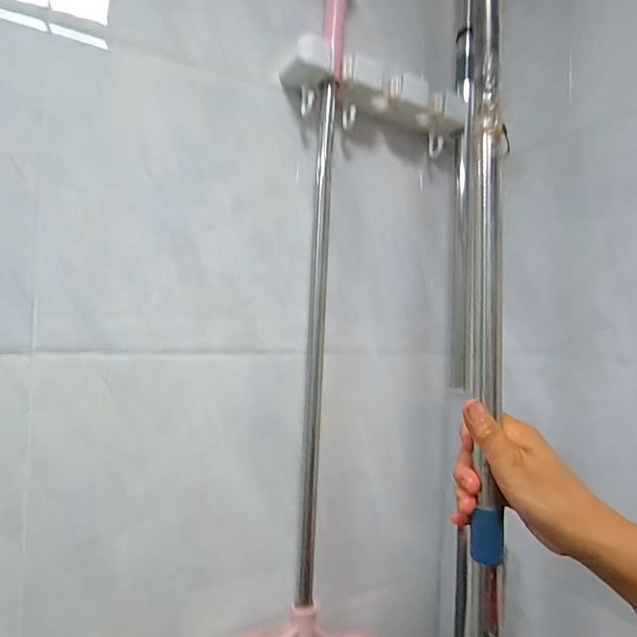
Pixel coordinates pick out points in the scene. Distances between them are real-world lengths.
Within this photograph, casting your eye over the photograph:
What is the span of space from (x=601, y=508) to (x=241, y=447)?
32.5cm

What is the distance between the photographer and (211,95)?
1.528 feet

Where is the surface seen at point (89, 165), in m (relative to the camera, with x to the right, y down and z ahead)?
(-0.214, -0.143, 0.413)

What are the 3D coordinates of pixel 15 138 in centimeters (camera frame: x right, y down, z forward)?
(-26.7, -15.8, 38.8)

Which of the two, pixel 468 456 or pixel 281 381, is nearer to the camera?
pixel 468 456

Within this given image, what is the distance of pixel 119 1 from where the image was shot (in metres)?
0.427

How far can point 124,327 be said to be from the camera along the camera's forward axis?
0.423 m

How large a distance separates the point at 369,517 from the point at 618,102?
2.009ft

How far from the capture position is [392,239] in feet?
1.920

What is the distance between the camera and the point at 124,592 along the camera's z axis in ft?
1.380

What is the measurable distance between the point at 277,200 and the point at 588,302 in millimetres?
412

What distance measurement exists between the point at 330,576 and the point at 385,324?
1.033 ft

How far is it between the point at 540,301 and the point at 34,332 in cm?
60.7

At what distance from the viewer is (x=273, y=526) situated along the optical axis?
48.0 cm

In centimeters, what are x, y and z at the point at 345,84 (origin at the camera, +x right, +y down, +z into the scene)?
(3.1, -26.9, 50.7)

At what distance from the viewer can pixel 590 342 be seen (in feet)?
1.842

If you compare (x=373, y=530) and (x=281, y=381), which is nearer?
(x=281, y=381)

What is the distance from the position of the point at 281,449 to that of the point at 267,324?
0.456ft

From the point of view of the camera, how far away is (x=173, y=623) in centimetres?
43.9

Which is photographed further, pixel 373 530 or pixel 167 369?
pixel 373 530

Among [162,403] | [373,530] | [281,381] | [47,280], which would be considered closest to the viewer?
[47,280]

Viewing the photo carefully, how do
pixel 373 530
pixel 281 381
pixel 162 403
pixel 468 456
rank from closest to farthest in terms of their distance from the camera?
pixel 468 456, pixel 162 403, pixel 281 381, pixel 373 530

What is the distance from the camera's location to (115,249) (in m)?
0.421
